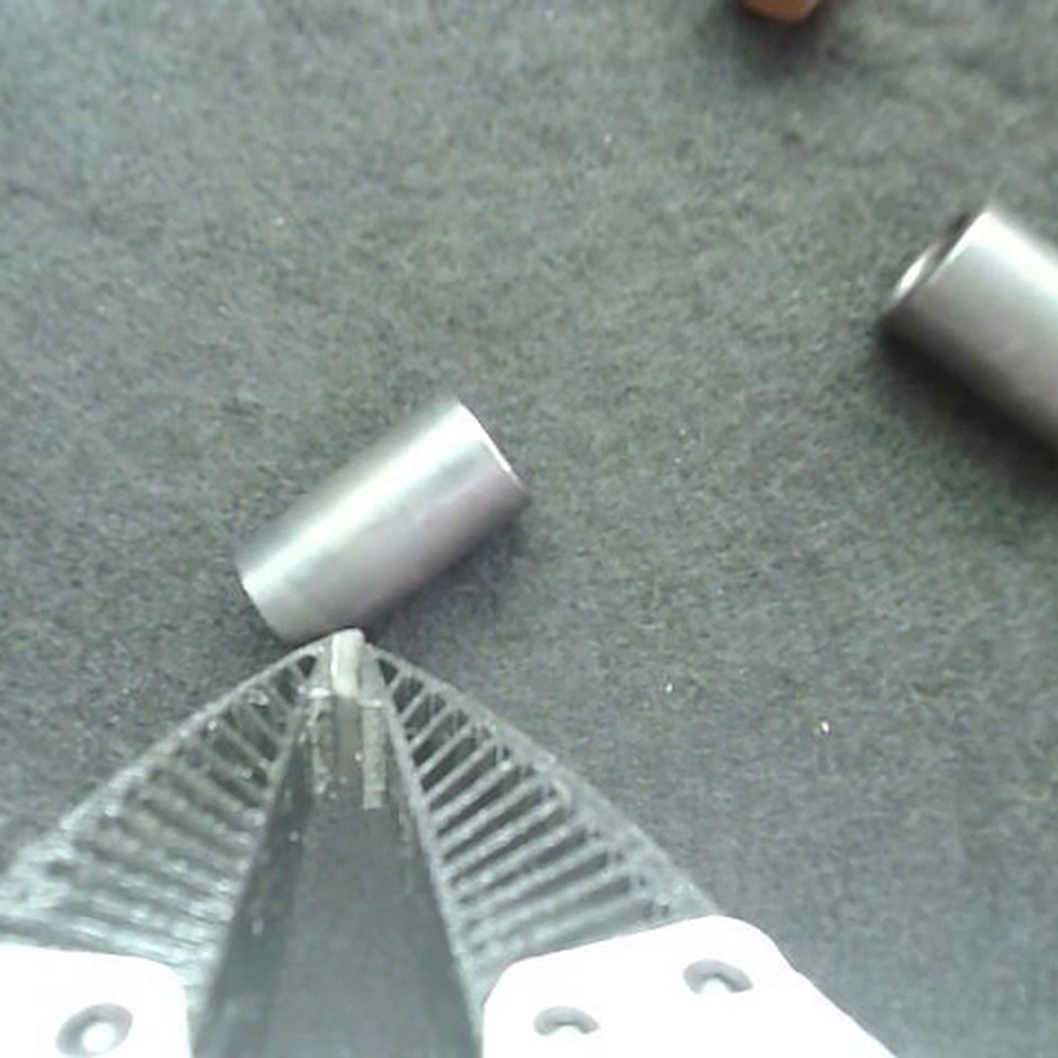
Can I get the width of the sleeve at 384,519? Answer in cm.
2.0 cm
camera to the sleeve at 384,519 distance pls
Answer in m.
0.140 m
